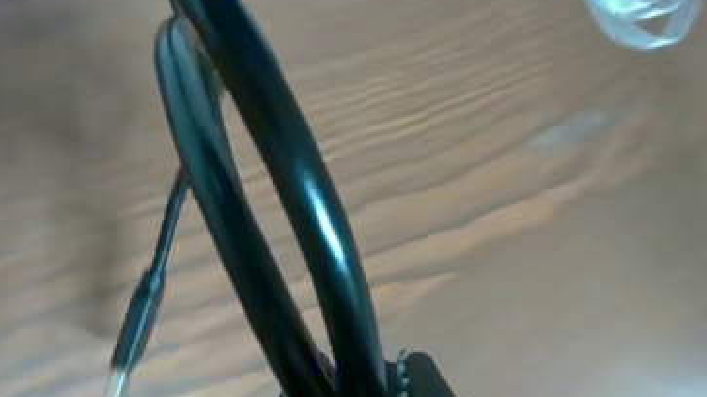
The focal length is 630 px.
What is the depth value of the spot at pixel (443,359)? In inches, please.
Roughly 12.7 inches.
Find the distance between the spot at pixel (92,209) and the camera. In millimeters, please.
I'd say 256 millimeters.
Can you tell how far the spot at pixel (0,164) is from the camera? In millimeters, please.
Estimated at 244 millimeters.
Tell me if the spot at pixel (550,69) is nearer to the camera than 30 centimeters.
nope
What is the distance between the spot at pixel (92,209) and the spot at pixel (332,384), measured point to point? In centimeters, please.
Just about 20.6 centimeters.
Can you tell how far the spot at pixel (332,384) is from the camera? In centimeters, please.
Roughly 7.8 centimeters.
